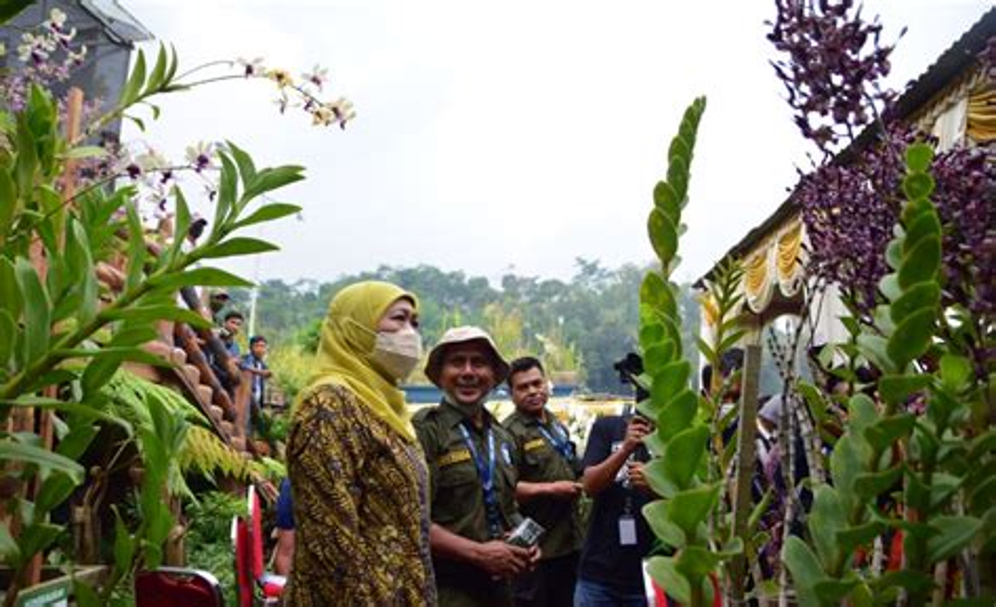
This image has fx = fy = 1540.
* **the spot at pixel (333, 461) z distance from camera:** 4.10m
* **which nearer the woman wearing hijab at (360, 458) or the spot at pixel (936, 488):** the spot at pixel (936, 488)
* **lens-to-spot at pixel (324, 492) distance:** 4.07m
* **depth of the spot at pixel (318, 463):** 4.09m
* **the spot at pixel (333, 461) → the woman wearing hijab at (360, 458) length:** 0.09m
